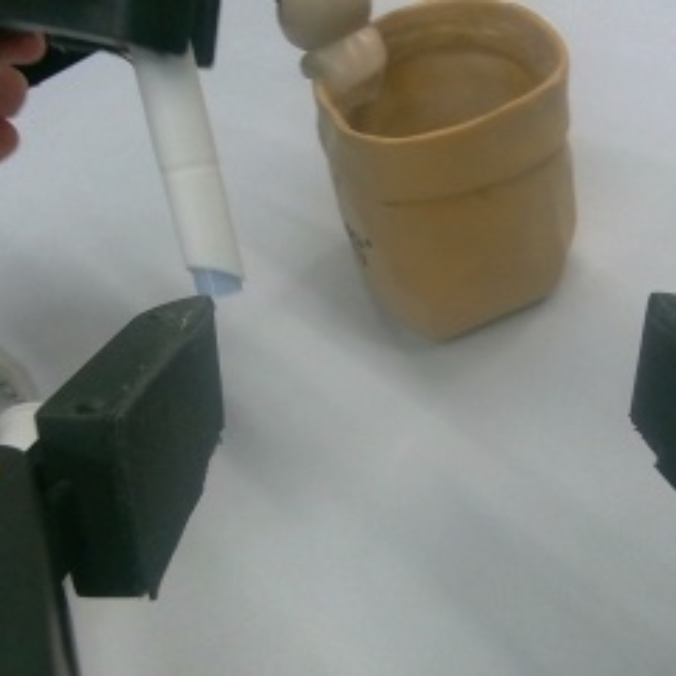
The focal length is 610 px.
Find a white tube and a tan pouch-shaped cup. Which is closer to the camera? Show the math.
White tube: pixel (167, 77), depth ≈ 12.4 cm
Tan pouch-shaped cup: pixel (449, 161), depth ≈ 14.6 cm
Depths: 12.4 < 14.6
Closer to the camera: white tube
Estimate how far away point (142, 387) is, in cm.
7.5
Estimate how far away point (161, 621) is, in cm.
15.9
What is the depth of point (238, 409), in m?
0.20
